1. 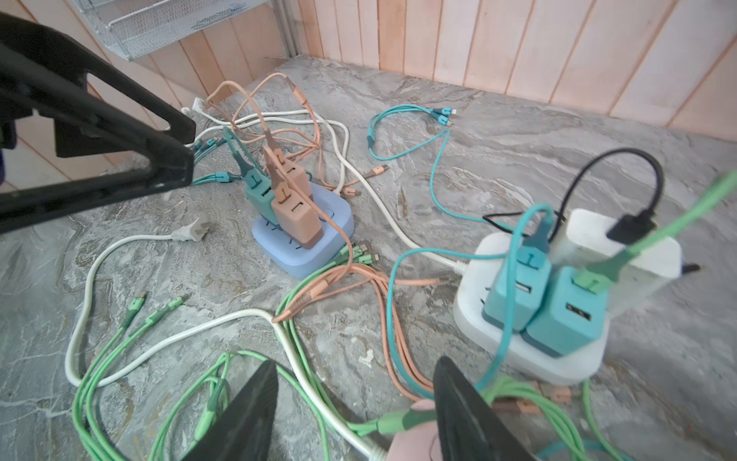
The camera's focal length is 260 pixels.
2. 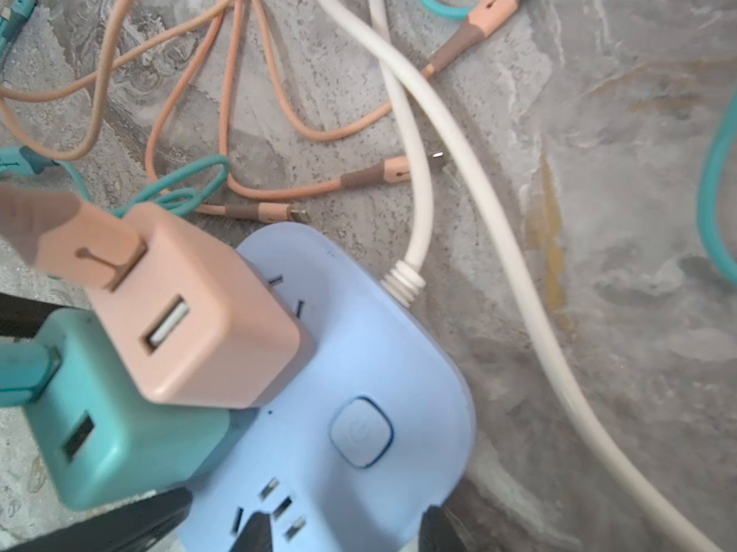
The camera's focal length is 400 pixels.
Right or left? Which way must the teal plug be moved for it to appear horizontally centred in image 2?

right

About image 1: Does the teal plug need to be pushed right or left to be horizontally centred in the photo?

left

